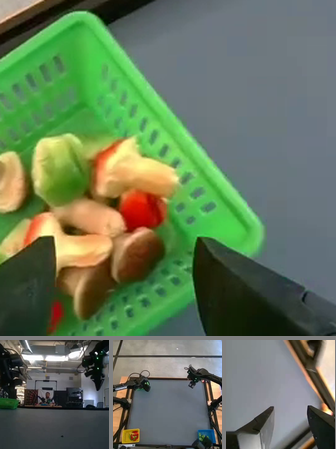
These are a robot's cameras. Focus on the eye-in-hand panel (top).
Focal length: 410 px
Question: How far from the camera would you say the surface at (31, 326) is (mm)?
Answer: 74 millimetres.

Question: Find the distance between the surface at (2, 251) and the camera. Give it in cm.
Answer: 16.5 centimetres.

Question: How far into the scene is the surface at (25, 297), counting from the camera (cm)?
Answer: 6.9 centimetres.

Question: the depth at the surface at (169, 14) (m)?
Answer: 0.229 metres.

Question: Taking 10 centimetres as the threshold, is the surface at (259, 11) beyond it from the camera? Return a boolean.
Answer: True

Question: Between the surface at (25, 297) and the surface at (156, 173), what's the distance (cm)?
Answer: 10.1 centimetres.

